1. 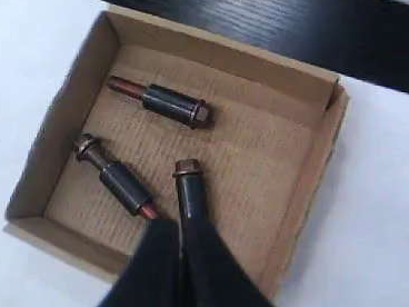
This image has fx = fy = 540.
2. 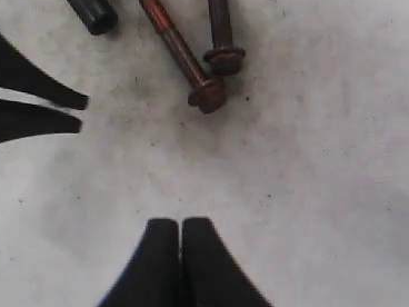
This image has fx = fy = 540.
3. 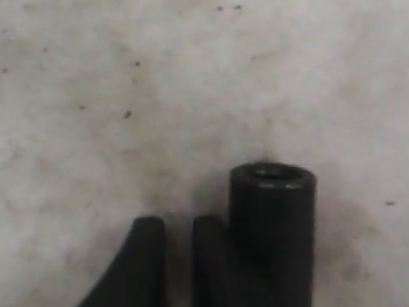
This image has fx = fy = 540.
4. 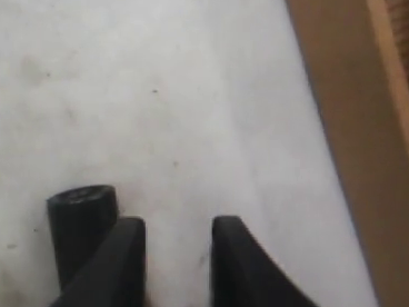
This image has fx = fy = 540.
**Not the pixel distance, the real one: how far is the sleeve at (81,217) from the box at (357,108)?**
3.1 inches.

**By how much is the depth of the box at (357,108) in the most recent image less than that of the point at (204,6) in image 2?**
4.8 inches.

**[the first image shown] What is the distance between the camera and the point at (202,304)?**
3.3 inches.

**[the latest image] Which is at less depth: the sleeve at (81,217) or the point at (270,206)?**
The sleeve at (81,217).

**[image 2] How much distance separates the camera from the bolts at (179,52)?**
10.6 inches.

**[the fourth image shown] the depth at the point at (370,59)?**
5.5 inches.

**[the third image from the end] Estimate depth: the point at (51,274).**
11.8 inches.

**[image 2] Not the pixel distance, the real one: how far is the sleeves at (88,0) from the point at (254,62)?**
3.7 inches.

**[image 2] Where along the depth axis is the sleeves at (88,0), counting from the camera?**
11.0 inches.

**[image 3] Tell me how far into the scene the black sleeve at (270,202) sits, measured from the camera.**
3.9 inches.

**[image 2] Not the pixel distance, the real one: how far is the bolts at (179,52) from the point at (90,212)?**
3.9 inches.

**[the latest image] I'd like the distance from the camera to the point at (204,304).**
6.4 inches.

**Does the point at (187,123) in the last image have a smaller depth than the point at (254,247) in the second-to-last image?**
No.

